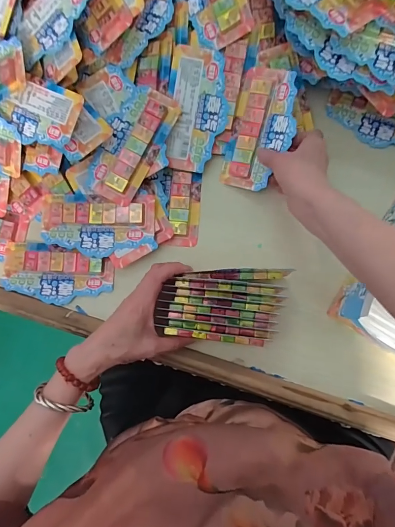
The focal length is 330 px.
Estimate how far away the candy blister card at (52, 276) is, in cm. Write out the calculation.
Edge pixels: (0, 263), (110, 291)
Physical span ≈ 15.1 cm
Apparent span = sqrt((110 - 0)^2 + (291 - 263)^2) = 114 px
Depth = focal length * physical span / apparent span = 330 * 15.1 / 114 = 43.7 cm
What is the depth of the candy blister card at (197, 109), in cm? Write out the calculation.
Edge pixels: (199, 46), (196, 173)
Physical span ≈ 16.1 cm
Apparent span = sqrt((199 - 196)^2 + (173 - 46)^2) = 127 px
Depth = focal length * physical span / apparent span = 330 * 16.1 / 127 = 41.8 cm
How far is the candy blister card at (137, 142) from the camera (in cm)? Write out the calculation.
Edge pixels: (159, 92), (101, 197)
Physical span ≈ 14.9 cm
Apparent span = sqrt((159 - 101)^2 + (197 - 92)^2) = 120 px
Depth = focal length * physical span / apparent span = 330 * 14.9 / 120 = 41.0 cm
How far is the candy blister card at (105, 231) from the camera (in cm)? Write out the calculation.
Edge pixels: (42, 227), (154, 227)
Physical span ≈ 14.4 cm
Apparent span = 154 - 42 = 112 px
Depth = focal length * physical span / apparent span = 330 * 14.4 / 112 = 42.4 cm
